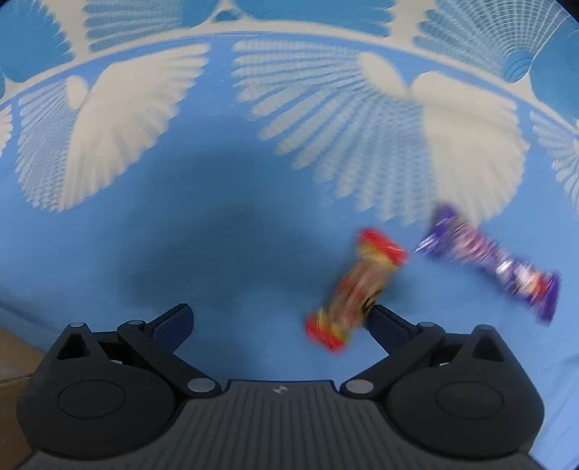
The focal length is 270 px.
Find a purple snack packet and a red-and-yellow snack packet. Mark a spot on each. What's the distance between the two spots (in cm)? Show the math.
Purple snack packet: at (489, 260), depth ≈ 12.4 cm
Red-and-yellow snack packet: at (353, 289), depth ≈ 14.3 cm
Offset across the image ≈ 8.4 cm
Depth offset = 14.3 − 12.4 = 1.9 cm
Straight-line distance = √(offset across the image² + depth offset²) = √(8.4² + 1.9²) = 8.6 cm
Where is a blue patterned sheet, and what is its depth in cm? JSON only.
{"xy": [224, 253], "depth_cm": 15.3}
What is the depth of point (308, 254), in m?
0.150
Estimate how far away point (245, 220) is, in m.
0.156
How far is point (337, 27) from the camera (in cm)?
16.2
